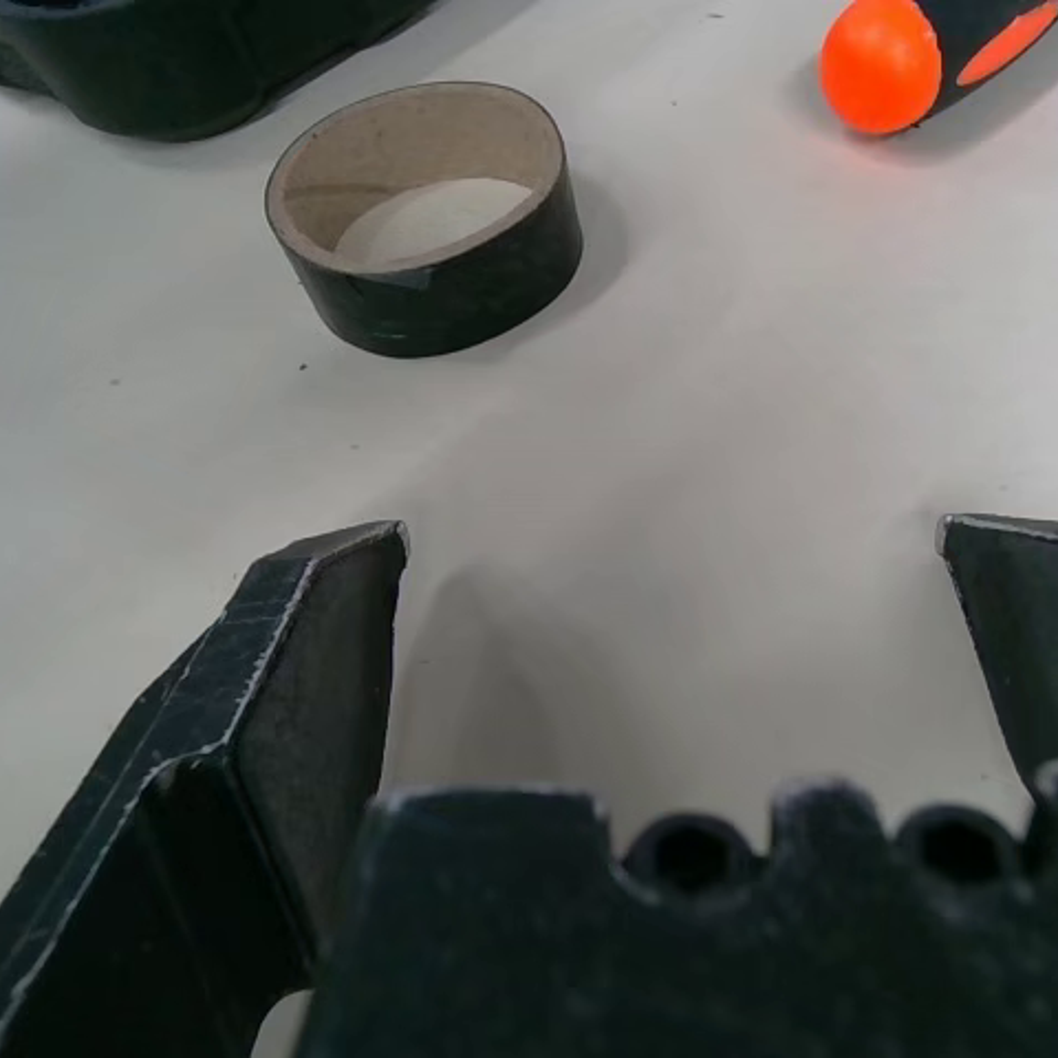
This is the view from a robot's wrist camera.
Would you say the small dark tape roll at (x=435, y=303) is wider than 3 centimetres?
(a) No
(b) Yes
(b)
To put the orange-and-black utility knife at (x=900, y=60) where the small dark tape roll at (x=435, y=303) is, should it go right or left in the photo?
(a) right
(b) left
(b)
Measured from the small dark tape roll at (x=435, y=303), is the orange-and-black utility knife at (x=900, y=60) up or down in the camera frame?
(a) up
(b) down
(a)
